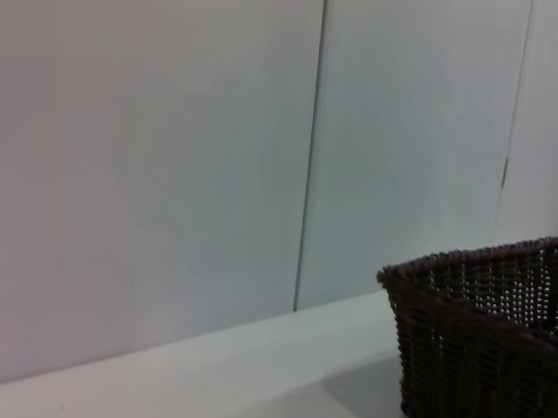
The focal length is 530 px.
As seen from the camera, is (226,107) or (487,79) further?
(487,79)

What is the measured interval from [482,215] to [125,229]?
502mm

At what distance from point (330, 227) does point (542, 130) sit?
0.399 m

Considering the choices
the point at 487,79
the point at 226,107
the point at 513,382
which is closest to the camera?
the point at 513,382

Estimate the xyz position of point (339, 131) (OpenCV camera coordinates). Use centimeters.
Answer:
(6.6, -8.0, 52.7)

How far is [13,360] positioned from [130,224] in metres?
0.129

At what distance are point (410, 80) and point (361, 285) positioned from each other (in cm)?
23.4

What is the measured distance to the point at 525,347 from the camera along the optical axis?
1.001ft

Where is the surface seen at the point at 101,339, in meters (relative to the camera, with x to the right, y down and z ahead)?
(-0.139, 0.104, 0.433)

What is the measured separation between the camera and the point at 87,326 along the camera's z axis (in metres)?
0.423

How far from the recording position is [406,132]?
0.585 meters

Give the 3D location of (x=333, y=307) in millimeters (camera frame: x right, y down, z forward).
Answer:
(66, 106, 583)

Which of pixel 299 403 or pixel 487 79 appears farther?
pixel 487 79

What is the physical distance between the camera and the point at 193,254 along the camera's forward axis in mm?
465

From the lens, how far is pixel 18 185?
36.7 cm

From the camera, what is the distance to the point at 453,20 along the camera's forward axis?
581 millimetres

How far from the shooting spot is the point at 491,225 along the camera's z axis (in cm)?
74.5

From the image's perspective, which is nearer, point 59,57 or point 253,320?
point 59,57

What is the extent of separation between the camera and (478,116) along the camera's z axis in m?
0.654

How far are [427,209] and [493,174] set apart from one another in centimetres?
12.9

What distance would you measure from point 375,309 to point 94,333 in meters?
0.307

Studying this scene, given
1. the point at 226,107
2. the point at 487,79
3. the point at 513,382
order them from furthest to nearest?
the point at 487,79
the point at 226,107
the point at 513,382

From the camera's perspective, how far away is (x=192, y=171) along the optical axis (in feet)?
1.454
